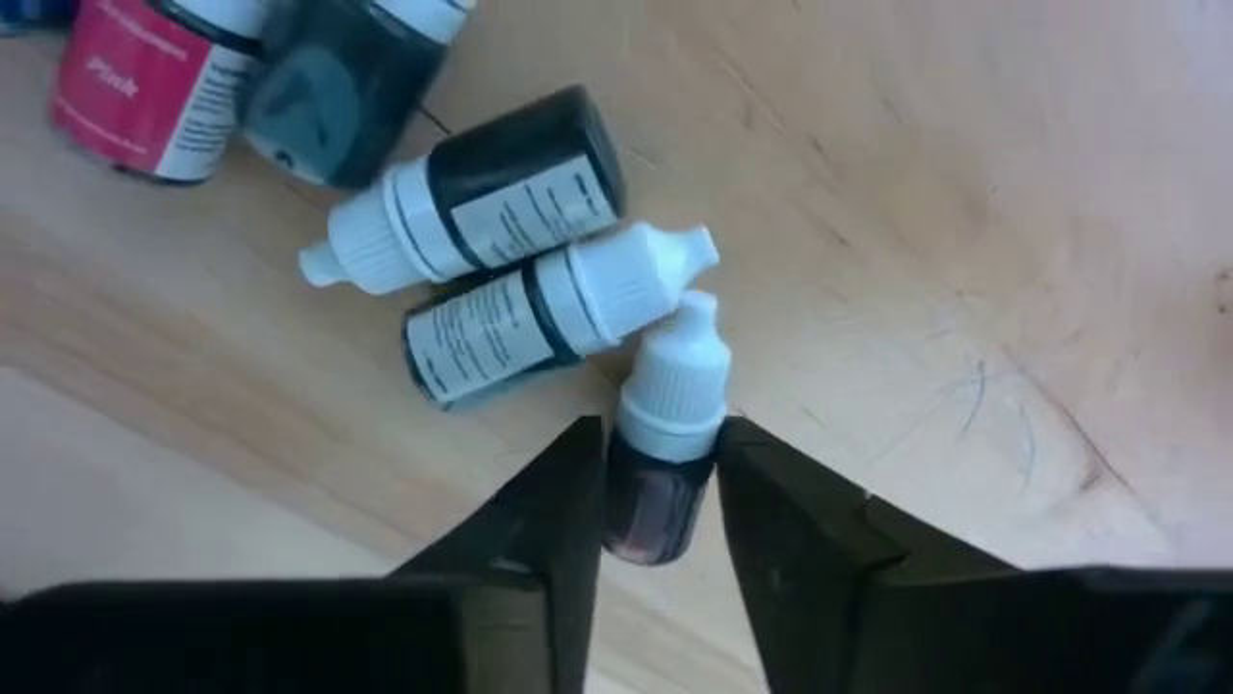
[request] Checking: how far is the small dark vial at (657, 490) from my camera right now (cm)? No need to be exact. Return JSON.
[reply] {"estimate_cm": 10}
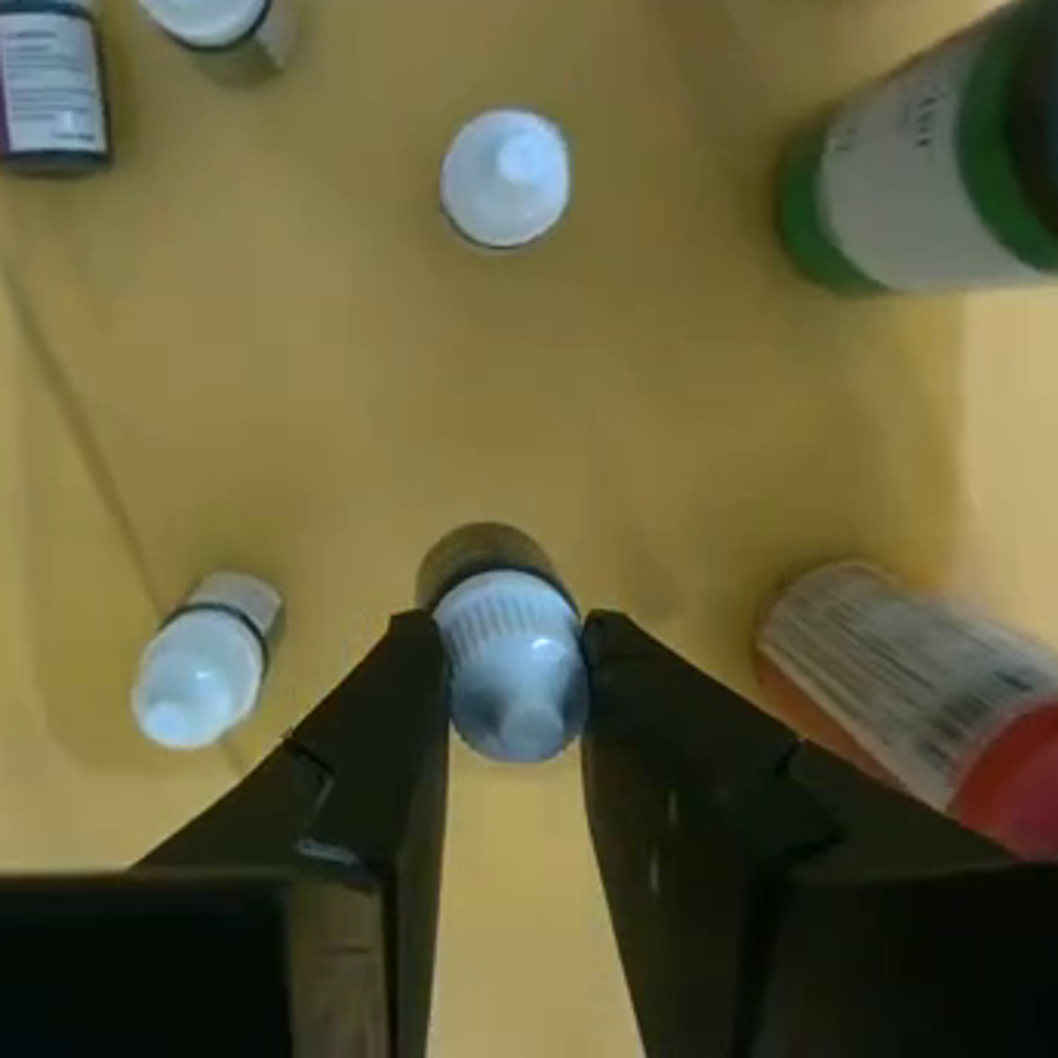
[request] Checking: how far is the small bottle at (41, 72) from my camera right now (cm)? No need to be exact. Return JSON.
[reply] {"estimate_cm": 15}
